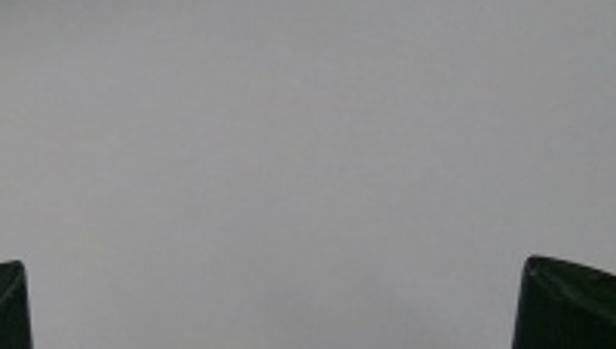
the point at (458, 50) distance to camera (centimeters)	31.5
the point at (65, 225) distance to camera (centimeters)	22.6
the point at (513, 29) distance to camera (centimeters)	32.9
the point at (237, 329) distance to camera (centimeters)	21.1
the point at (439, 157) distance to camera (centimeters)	27.2
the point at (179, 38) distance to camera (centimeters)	29.8
